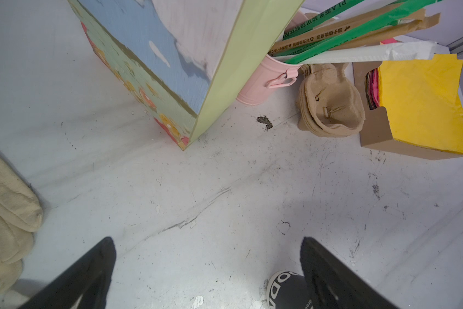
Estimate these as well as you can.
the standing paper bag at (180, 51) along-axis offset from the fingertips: 6 cm
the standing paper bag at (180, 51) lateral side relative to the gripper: left
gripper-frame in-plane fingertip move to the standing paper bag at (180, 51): left: 2 cm, up: 8 cm
